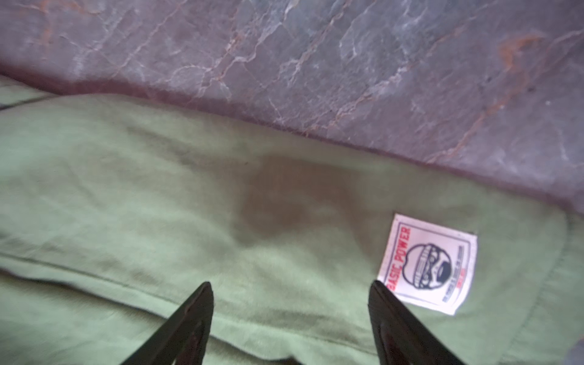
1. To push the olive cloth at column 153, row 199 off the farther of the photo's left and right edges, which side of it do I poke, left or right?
Left
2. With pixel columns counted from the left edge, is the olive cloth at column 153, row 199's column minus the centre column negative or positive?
Negative
